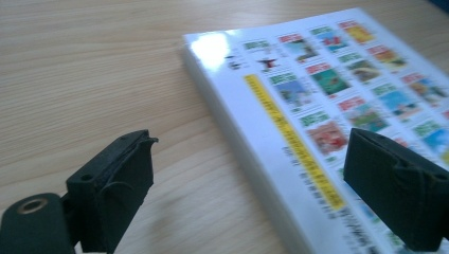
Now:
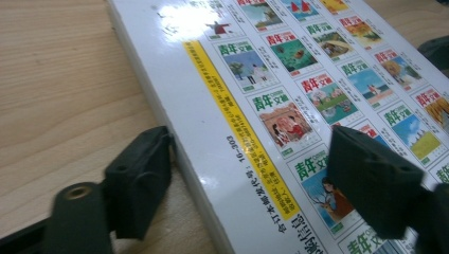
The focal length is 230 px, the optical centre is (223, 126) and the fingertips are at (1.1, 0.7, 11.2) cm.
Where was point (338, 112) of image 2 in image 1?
[372, 127]
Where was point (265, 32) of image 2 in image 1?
[305, 64]
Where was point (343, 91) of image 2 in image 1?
[375, 110]
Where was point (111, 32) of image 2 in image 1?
[182, 68]
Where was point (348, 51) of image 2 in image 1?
[377, 75]
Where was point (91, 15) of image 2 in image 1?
[166, 56]
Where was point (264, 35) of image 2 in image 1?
[304, 66]
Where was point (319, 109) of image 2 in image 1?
[355, 125]
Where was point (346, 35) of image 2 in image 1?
[375, 62]
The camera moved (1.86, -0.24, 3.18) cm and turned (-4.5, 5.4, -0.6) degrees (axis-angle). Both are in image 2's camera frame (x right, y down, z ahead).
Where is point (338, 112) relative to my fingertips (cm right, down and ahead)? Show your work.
In image 1: (372, 127)
Lens distortion: small
With the camera's turn undone = (372, 127) rotated by (4.5, -5.4, 0.6) degrees = (343, 111)
Parallax in x = 343 - 338 = 5 px, too small to triangulate
Estimated depth: about 10.8 cm
Right of the camera = (x - centre x) * depth / focal length = (338 - 223) * 10.8 / 230 = 5.4 cm
Down from the camera = (y - centre y) * depth / focal length = (112 - 126) * 10.8 / 230 = -0.7 cm
From the fingertips = (right, down, depth) - fingertips = (5.4, -0.7, 10.8) - (1.1, 0.7, 11.2) = (4.3, -1.4, -0.4) cm
Between the fingers? maybe
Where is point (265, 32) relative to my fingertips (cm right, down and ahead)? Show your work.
In image 1: (305, 64)
Lens distortion: small
With the camera's turn undone = (305, 64) rotated by (4.5, -5.4, 0.6) degrees = (284, 47)
Parallax in x = 284 - 265 = 19 px
Pixels from centre = 284 - 223 = 61 px
Depth = (focal length * move right - pixels from centre * move ahead) / parallax = (230 * 1.86 - 61 * 3.18) / 19 = (427.8 - 193.98) / 19 = 233.82 / 19 = 12.3 cm
Right of the camera = (x - centre x) * depth / focal length = (265 - 223) * 12.3 / 230 = 2.2 cm
Down from the camera = (y - centre y) * depth / focal length = (32 - 126) * 12.3 / 230 = -5.0 cm
From the fingertips = (right, down, depth) - fingertips = (2.2, -5.0, 12.3) - (1.1, 0.7, 11.2) = (1.1, -5.7, 1.1) cm
Between the fingers? no
